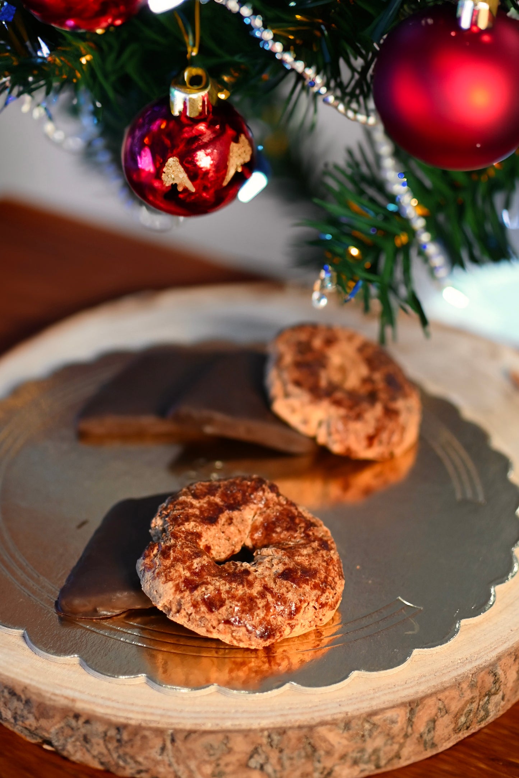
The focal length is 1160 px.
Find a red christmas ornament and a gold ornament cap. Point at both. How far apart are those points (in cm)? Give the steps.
Red christmas ornament: at (188, 150), depth ~ 47.0 cm
Gold ornament cap: at (192, 92), depth ~ 46.6 cm
Gap across the image ~ 2.2 cm
Depth gap = 47.0 - 46.6 = 0.4 cm
Straight-line distance = sqrt(gap across the image**2 + depth gap**2) = sqrt(2.2**2 + 0.4**2) = 2.2 cm
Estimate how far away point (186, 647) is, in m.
0.487
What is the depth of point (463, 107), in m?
0.429
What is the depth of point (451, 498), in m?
0.584
